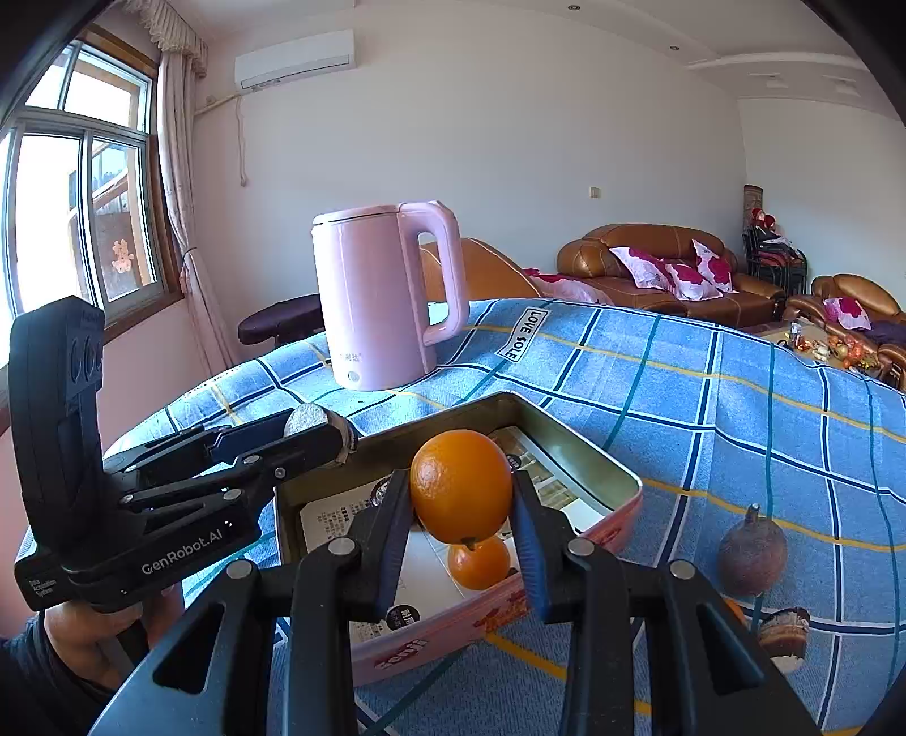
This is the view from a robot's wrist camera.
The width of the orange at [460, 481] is 32 mm.
